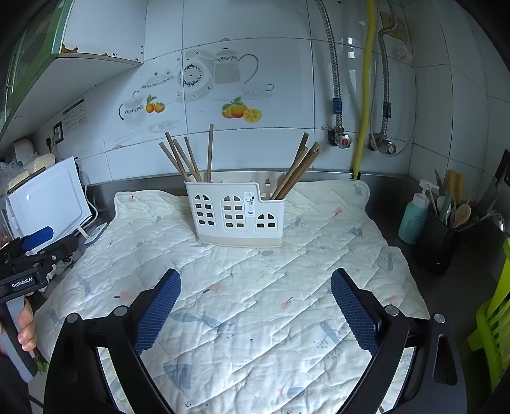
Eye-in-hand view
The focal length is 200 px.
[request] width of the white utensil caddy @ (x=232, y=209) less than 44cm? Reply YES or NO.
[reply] YES
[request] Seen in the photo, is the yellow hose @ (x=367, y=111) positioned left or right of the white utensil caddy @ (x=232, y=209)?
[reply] right
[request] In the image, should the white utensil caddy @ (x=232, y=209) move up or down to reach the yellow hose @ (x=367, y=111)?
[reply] up
